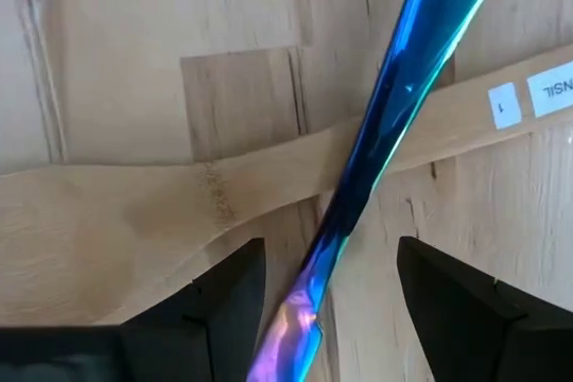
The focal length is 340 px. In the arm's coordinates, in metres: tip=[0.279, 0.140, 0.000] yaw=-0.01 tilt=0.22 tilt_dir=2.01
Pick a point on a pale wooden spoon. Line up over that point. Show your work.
Pale wooden spoon: at (98, 233)
Going straight down, the gripper lands at: (337, 238)
Gap right in the picture ≈ -0.092 m
Gap up in the picture ≈ -0.003 m
Picture right, in the arm's axes = (cos(yaw), sin(yaw)) = (cos(-0.01), sin(-0.01)) = (1.000, -0.010)
Picture up, in the arm's axes = (-sin(yaw), cos(yaw)) = (0.010, 1.000)
Move = gap right × picture right + gap up × picture up = -0.092 × (1.000, -0.010) + (-0.003) × (0.010, 1.000) = (-0.092, -0.002) m
New position = tip + move = (0.279, 0.140) + (-0.092, -0.002) = (0.187, 0.138) m
Length of the move = √((-0.092)² + (-0.002)²) = 0.092 m
Lined up before the move (within 0.02 m)? 0.092 ≥ 0.02, so no
